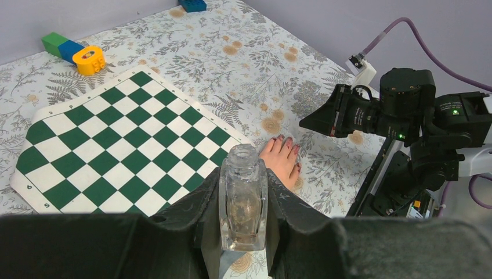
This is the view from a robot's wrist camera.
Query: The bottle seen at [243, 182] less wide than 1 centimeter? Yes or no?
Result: no
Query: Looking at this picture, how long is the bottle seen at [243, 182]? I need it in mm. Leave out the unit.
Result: 47
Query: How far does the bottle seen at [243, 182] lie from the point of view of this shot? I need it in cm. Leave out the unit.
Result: 10.4
